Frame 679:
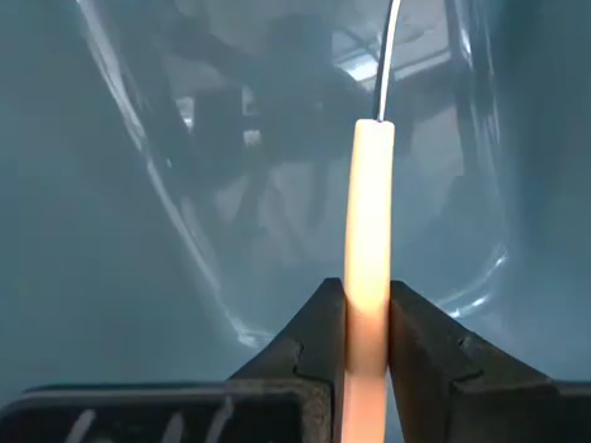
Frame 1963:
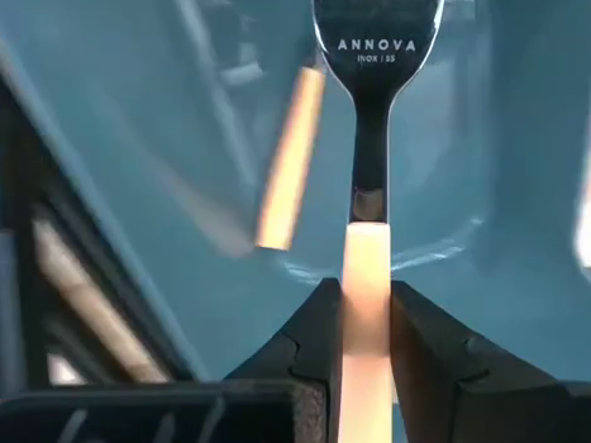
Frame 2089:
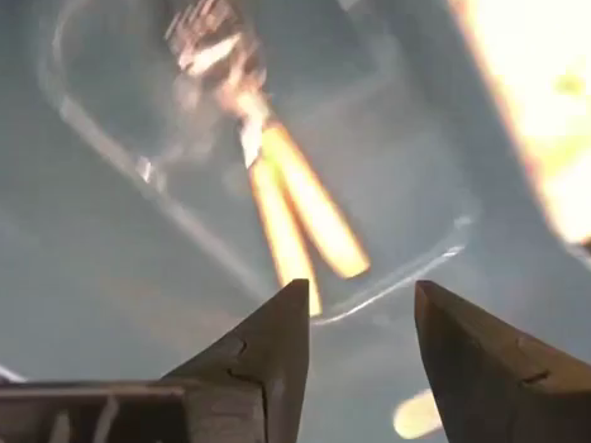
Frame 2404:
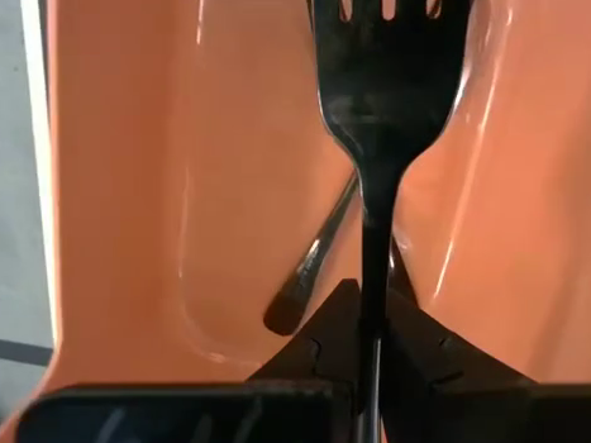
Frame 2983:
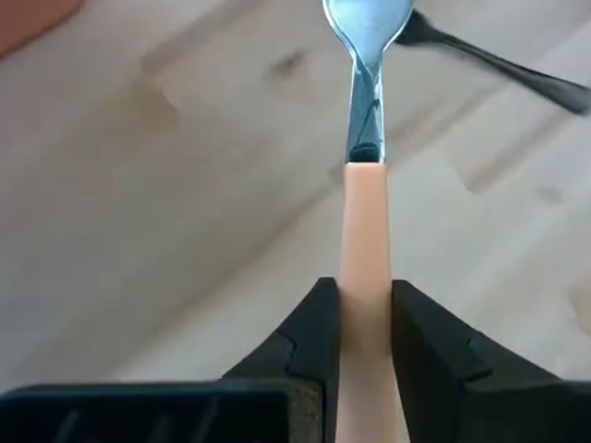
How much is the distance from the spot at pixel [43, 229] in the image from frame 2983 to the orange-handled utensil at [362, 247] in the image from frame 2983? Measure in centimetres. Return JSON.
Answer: {"estimate_cm": 20}
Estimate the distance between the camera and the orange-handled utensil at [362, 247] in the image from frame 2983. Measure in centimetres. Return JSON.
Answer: {"estimate_cm": 10}
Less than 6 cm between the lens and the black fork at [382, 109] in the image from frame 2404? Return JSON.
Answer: {"estimate": false}
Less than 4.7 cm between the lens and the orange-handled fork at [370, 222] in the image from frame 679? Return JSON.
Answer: {"estimate": false}
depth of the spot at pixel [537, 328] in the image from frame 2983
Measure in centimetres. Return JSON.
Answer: {"estimate_cm": 25}
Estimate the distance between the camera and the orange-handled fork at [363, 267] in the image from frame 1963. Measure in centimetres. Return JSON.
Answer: {"estimate_cm": 9}
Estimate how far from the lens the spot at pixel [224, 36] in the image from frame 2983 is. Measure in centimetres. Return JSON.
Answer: {"estimate_cm": 23}
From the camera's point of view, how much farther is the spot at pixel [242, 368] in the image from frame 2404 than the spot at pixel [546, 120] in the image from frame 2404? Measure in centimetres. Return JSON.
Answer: {"estimate_cm": 5}
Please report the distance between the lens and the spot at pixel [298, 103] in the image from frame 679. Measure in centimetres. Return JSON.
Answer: {"estimate_cm": 17}
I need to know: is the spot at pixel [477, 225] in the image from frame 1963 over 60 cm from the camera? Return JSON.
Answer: {"estimate": false}
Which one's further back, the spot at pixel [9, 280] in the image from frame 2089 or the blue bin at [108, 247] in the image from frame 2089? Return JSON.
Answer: {"estimate": "blue bin at [108, 247] in the image from frame 2089"}
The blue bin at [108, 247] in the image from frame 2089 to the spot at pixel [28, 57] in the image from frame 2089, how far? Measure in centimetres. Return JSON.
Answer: {"estimate_cm": 9}
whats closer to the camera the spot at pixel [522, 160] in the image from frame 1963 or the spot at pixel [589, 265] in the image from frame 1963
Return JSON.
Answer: {"estimate": "spot at pixel [522, 160] in the image from frame 1963"}
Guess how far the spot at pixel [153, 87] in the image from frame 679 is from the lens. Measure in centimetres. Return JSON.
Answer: {"estimate_cm": 16}
